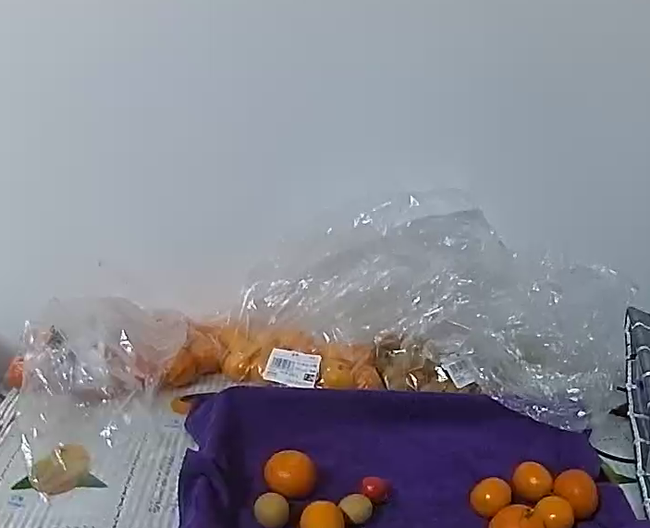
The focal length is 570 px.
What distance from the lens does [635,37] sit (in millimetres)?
575

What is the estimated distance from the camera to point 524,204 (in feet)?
2.127

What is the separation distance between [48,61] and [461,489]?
2.050 ft

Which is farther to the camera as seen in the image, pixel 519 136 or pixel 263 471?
pixel 519 136

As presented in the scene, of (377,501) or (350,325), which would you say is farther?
(350,325)

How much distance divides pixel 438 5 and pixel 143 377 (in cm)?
49.1

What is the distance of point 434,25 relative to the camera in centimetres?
57.9

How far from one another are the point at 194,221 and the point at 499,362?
1.215ft

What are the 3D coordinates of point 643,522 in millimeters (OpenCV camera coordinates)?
(242, 184, 347)

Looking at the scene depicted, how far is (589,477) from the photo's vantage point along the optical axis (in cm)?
39.8

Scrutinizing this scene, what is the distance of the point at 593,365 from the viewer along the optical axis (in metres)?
0.522

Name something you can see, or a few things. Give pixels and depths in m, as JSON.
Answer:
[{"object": "purple towel", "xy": [423, 448], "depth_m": 0.489}]

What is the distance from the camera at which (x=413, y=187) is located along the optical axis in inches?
25.25

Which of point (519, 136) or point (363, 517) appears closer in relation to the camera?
point (363, 517)

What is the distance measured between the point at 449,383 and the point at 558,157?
300 mm

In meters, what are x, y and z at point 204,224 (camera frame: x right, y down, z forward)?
(-0.137, -0.049, 0.646)

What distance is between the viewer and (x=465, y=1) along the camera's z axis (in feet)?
1.867

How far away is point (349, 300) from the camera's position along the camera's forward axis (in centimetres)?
63.2
